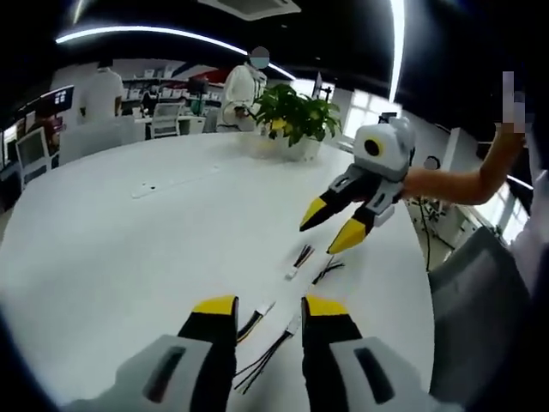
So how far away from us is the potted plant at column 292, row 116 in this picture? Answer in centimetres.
Looks like 60.6 cm.
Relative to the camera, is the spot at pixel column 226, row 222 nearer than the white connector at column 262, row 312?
No
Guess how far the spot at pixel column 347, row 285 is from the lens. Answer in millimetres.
Looks like 218 mm.
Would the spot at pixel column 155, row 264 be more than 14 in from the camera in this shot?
No
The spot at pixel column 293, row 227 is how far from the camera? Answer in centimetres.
That's 31.4 cm.
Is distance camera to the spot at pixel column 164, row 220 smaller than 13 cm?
No
